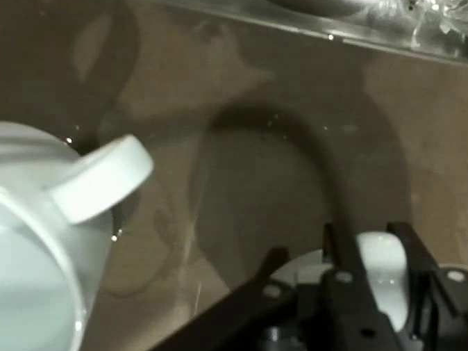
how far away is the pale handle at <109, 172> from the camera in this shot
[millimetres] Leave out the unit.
146
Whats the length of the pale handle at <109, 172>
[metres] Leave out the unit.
0.030
